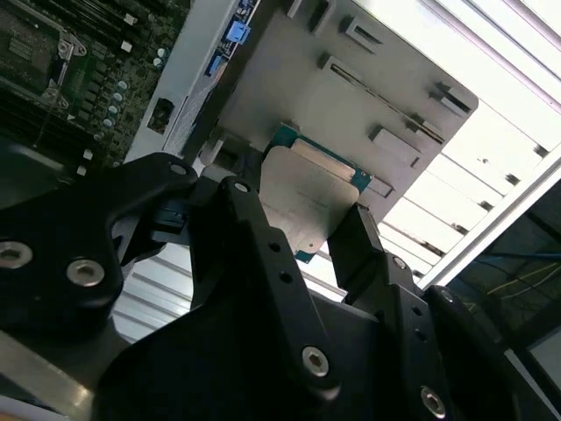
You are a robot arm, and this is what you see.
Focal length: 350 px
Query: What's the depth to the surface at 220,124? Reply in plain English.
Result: Looks like 357 mm.
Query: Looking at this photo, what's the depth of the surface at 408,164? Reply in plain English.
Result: 366 mm or so.
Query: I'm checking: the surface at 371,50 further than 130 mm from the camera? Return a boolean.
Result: True
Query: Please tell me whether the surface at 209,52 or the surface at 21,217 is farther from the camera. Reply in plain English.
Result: The surface at 209,52, it's more distant.
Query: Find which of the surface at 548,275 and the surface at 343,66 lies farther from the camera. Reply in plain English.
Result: Probably the surface at 548,275.
